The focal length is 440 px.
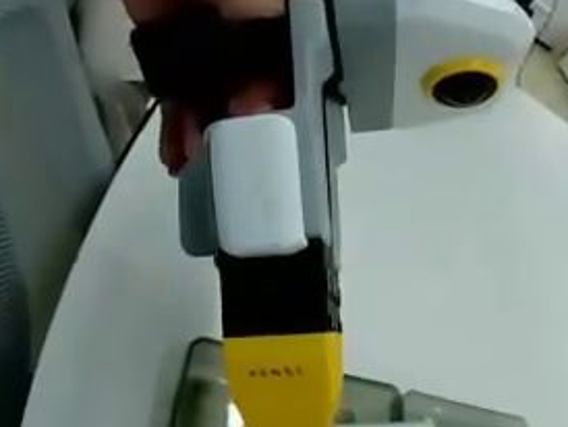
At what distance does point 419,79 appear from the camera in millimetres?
131

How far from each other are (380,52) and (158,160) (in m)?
0.23

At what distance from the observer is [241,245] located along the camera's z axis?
0.315 feet

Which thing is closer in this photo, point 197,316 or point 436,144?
point 197,316

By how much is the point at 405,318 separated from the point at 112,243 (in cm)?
20.8

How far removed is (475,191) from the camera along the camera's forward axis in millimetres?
434

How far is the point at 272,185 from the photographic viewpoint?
9.5 cm

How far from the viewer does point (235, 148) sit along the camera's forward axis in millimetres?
96

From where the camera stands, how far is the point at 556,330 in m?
0.36

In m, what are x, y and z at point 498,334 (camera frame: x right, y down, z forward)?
(0.179, 0.097, 0.325)

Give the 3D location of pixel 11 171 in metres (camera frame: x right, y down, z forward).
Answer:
(-0.160, -0.033, 0.222)

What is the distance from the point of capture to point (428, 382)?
275 mm

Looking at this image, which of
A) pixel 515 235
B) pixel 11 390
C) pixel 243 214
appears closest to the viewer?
pixel 243 214

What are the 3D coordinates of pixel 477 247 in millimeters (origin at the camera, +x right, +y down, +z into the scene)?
(179, 27, 381)

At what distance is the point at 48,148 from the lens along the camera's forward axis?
238mm

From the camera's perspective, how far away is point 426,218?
0.38 metres

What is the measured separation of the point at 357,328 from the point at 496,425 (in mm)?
117

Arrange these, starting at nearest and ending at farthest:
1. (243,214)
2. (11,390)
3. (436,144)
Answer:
(243,214), (11,390), (436,144)

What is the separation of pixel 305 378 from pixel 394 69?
0.09m

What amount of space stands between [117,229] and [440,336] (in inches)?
9.48

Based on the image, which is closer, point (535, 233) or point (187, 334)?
point (187, 334)

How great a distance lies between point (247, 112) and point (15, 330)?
0.23 metres

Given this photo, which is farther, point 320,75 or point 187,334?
point 187,334
